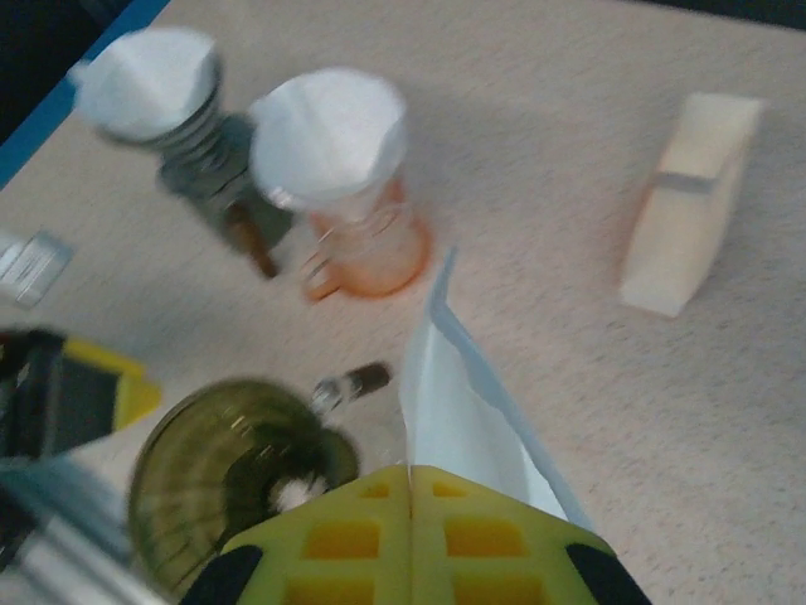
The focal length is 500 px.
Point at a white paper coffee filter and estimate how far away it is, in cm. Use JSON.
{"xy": [153, 76], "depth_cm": 37.3}
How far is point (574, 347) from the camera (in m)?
0.41
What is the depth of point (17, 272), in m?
0.30
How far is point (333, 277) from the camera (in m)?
0.45
